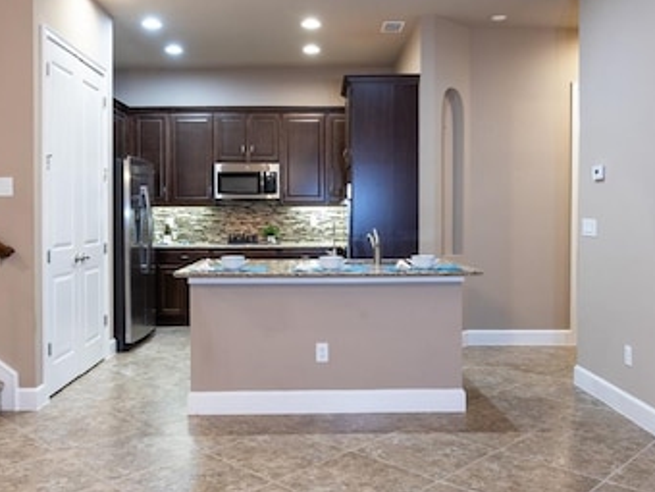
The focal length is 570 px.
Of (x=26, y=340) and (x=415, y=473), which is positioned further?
(x=26, y=340)

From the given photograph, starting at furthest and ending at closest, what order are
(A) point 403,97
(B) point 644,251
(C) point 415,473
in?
(A) point 403,97
(B) point 644,251
(C) point 415,473

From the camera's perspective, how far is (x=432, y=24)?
5093mm

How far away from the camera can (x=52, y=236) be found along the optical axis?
3.90 meters

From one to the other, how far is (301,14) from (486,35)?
1783mm

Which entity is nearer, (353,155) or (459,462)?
(459,462)

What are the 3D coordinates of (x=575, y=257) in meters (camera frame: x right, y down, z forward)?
(2.33, 0.10, 5.46)

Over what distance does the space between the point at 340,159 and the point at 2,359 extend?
410 cm

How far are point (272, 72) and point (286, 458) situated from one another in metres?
5.03

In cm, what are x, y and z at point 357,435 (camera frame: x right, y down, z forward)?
(17, 106, 329)

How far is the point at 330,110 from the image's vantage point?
6.59 metres

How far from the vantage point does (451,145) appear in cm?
541

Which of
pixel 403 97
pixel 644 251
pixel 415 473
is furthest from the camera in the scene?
pixel 403 97

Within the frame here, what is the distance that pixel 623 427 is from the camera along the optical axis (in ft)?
11.3

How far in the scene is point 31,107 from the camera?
3.59 metres

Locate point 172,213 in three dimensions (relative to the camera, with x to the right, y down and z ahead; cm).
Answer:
(-188, -40, 689)

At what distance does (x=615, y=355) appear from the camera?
12.3ft

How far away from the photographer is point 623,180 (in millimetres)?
3569

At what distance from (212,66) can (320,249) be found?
2.58m

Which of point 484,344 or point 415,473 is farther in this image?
point 484,344

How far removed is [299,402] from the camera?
3654mm

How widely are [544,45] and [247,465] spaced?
15.1 feet

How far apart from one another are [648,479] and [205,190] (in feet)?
16.6
